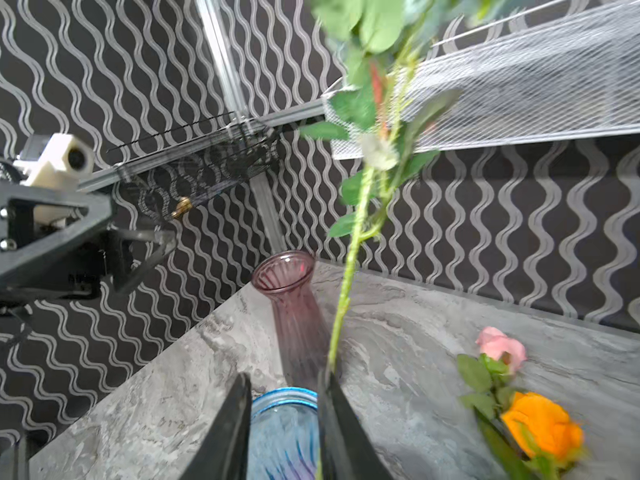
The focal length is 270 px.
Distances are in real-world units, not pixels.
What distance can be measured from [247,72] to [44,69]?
432mm

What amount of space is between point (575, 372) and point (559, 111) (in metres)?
0.34

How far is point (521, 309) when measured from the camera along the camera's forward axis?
0.54 m

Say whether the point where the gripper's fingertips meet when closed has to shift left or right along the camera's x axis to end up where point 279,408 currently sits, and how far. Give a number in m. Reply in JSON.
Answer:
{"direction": "left", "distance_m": 0.022}

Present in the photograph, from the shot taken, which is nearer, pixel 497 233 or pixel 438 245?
pixel 497 233

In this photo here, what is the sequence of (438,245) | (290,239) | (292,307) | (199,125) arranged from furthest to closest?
1. (290,239)
2. (199,125)
3. (438,245)
4. (292,307)

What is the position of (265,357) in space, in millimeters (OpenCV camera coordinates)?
(-114, 223, 541)

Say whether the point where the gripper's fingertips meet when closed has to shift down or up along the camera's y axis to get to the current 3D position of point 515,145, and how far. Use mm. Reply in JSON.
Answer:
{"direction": "up", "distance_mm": 191}

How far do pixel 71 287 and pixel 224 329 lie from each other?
1.539 ft

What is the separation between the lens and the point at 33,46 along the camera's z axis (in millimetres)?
413

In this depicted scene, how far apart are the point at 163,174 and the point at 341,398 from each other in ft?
2.27

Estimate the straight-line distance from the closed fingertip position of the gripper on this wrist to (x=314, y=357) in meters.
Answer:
0.35

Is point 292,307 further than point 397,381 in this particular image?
No

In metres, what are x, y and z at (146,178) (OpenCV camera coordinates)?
(-0.412, -0.137, 0.588)

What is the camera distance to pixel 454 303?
57.6cm

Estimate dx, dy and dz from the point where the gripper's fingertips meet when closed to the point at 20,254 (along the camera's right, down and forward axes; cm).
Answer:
(-17.6, -4.1, 5.0)

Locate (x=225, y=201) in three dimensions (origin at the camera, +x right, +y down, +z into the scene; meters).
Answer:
(-0.289, -0.110, 0.777)

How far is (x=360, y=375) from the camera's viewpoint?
1.553 ft

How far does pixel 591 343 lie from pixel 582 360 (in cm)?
3.9

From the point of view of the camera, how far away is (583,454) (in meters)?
0.35

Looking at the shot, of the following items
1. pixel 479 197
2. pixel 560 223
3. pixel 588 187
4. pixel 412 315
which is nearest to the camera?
pixel 588 187

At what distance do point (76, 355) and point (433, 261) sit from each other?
80.5 cm

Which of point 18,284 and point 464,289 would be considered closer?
point 18,284

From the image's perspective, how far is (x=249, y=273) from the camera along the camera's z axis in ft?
2.91

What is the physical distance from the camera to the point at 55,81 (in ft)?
1.45

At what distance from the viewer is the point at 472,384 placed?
426 mm

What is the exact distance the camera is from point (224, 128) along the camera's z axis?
71.6 centimetres
